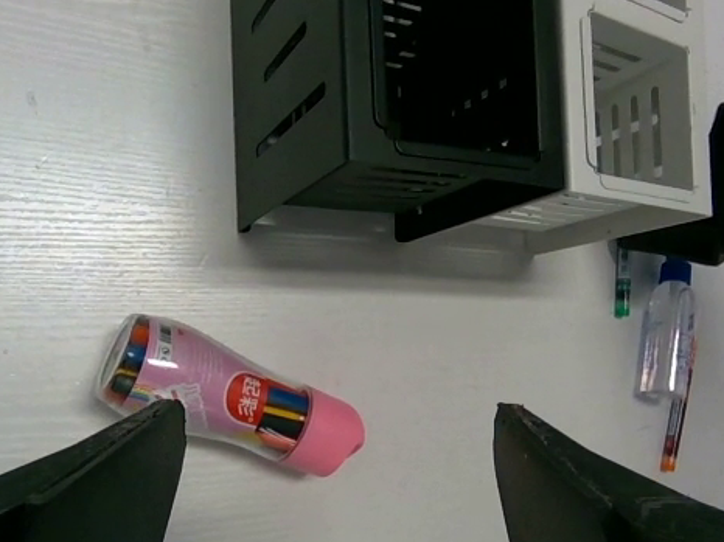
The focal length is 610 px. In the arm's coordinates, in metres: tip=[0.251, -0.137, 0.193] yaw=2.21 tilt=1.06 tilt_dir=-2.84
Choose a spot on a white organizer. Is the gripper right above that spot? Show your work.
White organizer: pixel (634, 27)
Spot straight below the gripper: (164, 406)
Gap right in the image ≈ 0.182 m
Gap up in the image ≈ 0.181 m
Image right, in the arm's axes = (cos(yaw), sin(yaw)) = (cos(2.21), sin(2.21)) = (-0.597, 0.803)
Image up, in the arm's axes = (-sin(yaw), cos(yaw)) = (-0.803, -0.597)
Move = gap right * image right + gap up * image up = 0.182 * (-0.597, 0.803) + 0.181 * (-0.803, -0.597) = (-0.254, 0.038) m
New position = tip + move = (0.251, -0.137) + (-0.254, 0.038) = (-0.003, -0.099) m
Distance to move = sqrt((-0.254)^2 + 0.038^2) = 0.257 m
Lined up (within 0.02 m)? 0.257 >= 0.02, so no
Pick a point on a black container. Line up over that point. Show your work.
Black container: pixel (398, 89)
Spot straight below the gripper: (164, 406)
Gap right in the image ≈ 0.108 m
Gap up in the image ≈ 0.172 m
Image right, in the arm's axes = (cos(yaw), sin(yaw)) = (cos(2.21), sin(2.21)) = (-0.597, 0.803)
Image up, in the arm's axes = (-sin(yaw), cos(yaw)) = (-0.803, -0.597)
Move = gap right * image right + gap up * image up = 0.108 * (-0.597, 0.803) + 0.172 * (-0.803, -0.597) = (-0.203, -0.016) m
New position = tip + move = (0.251, -0.137) + (-0.203, -0.016) = (0.048, -0.153) m
Distance to move = sqrt((-0.203)^2 + (-0.016)^2) = 0.204 m
Lined up to begin with (within 0.02 m)? 0.204 >= 0.02, so no
